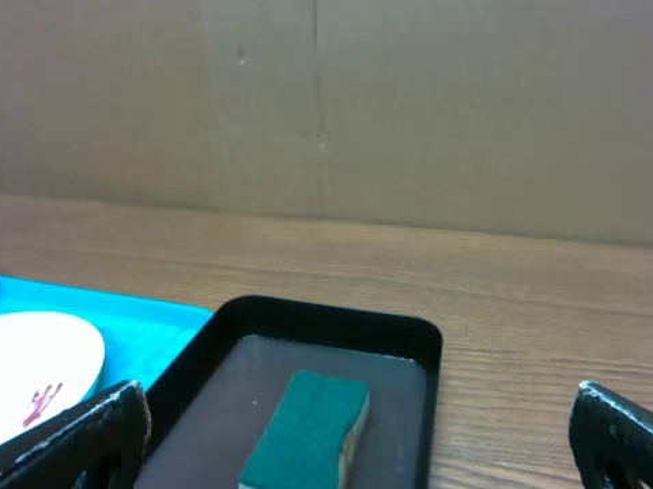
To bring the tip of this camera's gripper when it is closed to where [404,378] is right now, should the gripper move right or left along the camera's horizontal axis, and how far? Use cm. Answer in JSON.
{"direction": "right", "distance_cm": 5.6}

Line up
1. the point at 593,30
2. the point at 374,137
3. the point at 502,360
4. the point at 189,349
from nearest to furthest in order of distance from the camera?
the point at 189,349 < the point at 502,360 < the point at 593,30 < the point at 374,137

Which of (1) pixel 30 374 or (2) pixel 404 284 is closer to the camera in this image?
(1) pixel 30 374

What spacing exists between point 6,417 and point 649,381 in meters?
0.487

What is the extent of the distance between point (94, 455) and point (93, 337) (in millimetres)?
345

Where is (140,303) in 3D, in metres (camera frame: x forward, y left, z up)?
(0.440, 0.179, -0.057)

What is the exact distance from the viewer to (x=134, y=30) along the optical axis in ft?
1.974

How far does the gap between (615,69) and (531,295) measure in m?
0.273

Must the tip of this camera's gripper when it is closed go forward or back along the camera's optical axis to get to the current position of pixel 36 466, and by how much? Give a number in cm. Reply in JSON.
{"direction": "back", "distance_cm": 2.8}

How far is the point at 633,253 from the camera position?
0.533m

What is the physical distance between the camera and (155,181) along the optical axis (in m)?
0.709

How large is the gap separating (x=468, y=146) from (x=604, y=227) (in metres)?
0.211

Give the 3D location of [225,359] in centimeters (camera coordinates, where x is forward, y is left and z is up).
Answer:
(37.5, 8.4, -9.6)

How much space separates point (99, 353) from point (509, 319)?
1.197 ft

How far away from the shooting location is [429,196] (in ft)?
1.961

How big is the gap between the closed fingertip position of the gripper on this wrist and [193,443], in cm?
24.6

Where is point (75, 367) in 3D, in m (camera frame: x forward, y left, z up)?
(0.373, 0.204, -0.100)

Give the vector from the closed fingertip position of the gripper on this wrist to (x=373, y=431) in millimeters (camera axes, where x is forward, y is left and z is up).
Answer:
(209, -27, -95)

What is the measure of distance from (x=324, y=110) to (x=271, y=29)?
0.117m

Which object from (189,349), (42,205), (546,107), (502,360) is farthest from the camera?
(42,205)

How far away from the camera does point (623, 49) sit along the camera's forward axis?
0.458 metres

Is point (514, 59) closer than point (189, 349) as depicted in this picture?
No

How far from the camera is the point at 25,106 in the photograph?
2.357ft

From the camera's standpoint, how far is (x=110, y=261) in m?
0.553

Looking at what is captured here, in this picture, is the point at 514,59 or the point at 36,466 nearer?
the point at 36,466

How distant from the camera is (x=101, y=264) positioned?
1.793 feet

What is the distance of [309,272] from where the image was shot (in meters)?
0.515
